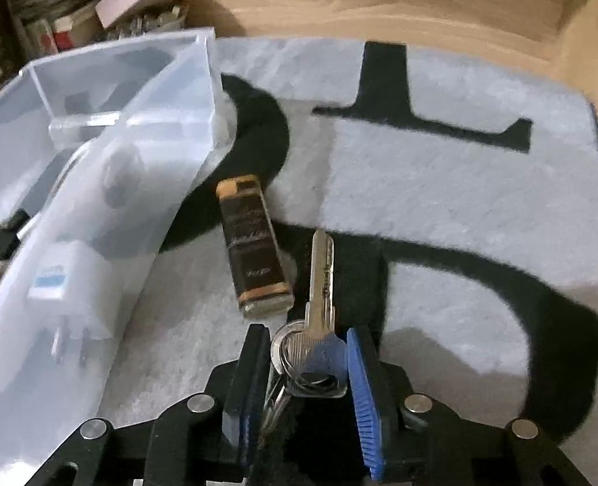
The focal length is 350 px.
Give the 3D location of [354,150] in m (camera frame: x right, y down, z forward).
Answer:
(0.034, -0.058, 0.215)

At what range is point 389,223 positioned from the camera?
6.98 inches

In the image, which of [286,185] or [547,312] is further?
[286,185]

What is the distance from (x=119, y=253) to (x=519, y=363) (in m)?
0.18

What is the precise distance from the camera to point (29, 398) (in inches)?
3.27

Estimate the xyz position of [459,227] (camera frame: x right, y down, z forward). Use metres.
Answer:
(0.085, -0.008, 0.174)

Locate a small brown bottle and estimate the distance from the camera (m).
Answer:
(254,250), 0.158 m

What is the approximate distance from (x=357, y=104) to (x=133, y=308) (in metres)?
0.20

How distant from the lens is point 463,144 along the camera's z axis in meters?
0.22

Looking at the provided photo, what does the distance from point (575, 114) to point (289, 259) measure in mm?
269

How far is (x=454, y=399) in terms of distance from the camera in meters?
0.12

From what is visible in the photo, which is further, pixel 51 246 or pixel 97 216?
pixel 97 216

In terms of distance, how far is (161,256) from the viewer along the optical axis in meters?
0.17

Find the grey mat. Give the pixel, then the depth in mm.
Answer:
(458, 192), 190 mm

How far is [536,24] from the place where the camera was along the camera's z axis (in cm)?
26.7

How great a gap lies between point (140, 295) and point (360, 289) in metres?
0.10

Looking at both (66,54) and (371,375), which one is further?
(66,54)

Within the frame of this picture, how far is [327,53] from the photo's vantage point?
299 millimetres

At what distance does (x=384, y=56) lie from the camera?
0.958 feet
